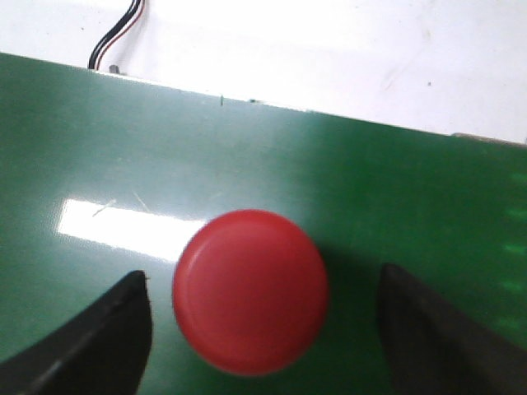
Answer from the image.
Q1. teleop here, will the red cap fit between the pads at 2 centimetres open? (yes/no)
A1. no

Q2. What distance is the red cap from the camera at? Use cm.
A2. 10.1

